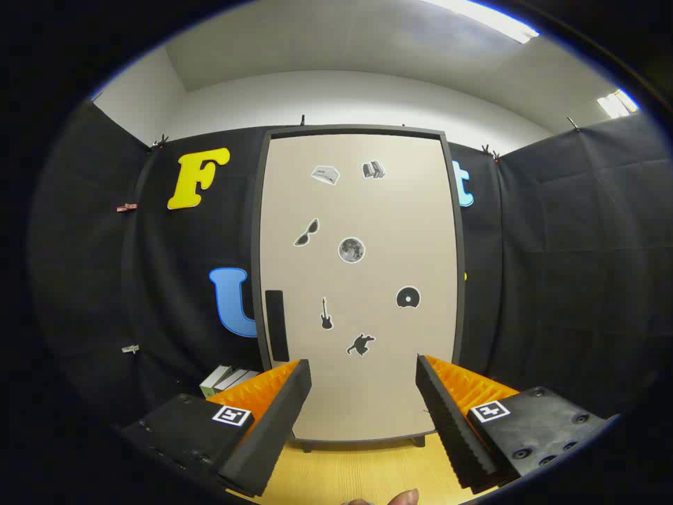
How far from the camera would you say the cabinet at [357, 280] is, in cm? Its depth is about 37.5 cm.
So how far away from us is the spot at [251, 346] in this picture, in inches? 31.7 in from the camera.
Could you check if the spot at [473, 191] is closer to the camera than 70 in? Yes.
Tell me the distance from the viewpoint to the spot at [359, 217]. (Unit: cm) 38.5 cm.
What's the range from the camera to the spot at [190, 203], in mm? Roughly 842 mm from the viewpoint.
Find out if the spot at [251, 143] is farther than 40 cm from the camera Yes.
